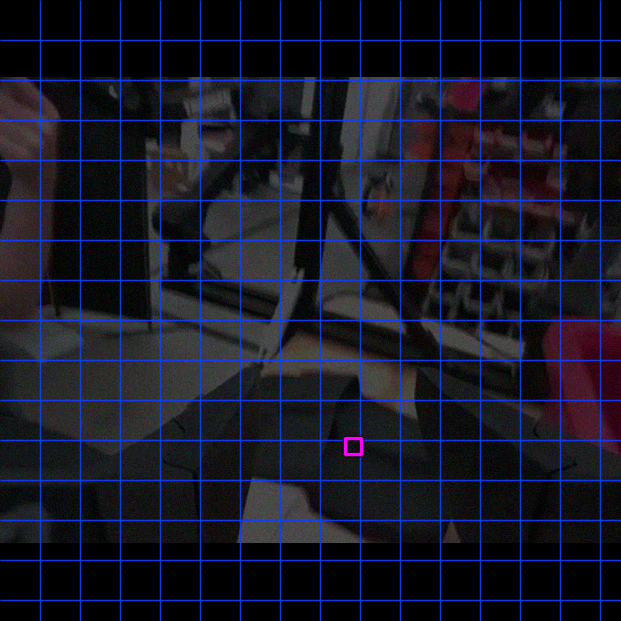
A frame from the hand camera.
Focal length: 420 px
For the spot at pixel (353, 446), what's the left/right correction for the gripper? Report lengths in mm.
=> About 49mm to the right.
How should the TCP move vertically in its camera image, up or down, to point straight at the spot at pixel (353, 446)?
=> Down from the camera's view.
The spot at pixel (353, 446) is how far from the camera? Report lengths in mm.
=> That's 443mm.
